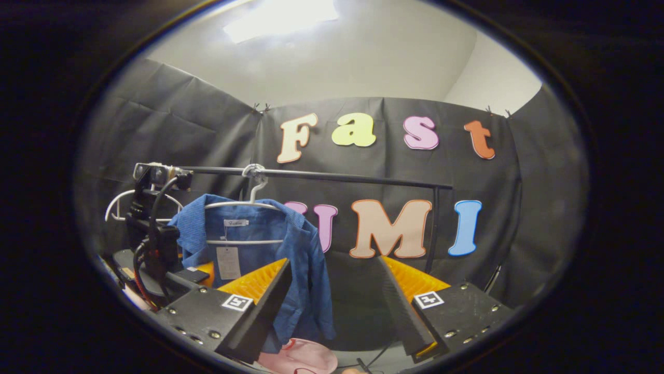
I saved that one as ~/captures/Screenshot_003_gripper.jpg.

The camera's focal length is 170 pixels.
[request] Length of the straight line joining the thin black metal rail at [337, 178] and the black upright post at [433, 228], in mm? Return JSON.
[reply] {"answer_mm": 306}
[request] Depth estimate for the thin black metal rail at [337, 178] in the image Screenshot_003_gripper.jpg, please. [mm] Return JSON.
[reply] {"answer_mm": 366}
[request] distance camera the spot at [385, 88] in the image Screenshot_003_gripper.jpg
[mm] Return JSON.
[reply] {"answer_mm": 1082}
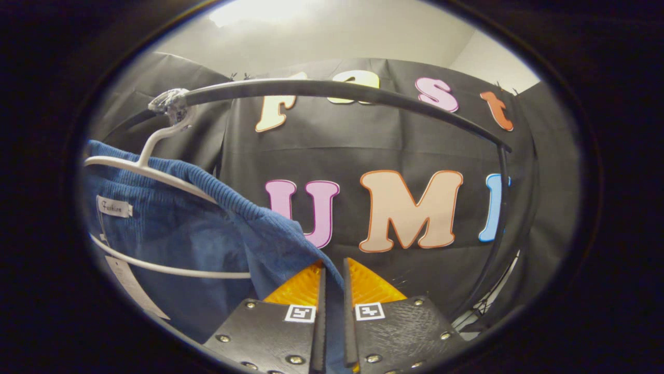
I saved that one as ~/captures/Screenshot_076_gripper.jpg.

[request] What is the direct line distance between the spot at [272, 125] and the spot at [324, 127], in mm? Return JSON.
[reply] {"answer_mm": 258}
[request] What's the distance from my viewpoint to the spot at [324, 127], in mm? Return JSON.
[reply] {"answer_mm": 592}
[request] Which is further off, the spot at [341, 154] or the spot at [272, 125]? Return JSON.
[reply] {"answer": "spot at [272, 125]"}
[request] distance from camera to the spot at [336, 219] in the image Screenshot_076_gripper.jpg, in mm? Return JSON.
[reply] {"answer_mm": 541}
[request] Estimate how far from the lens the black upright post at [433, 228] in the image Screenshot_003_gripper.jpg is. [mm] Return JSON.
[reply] {"answer_mm": 383}
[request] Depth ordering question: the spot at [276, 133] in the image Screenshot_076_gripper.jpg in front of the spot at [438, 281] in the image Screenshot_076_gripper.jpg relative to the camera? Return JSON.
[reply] {"answer": false}
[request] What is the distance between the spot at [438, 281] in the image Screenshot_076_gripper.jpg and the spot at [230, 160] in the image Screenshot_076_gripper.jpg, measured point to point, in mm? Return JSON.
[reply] {"answer_mm": 1091}
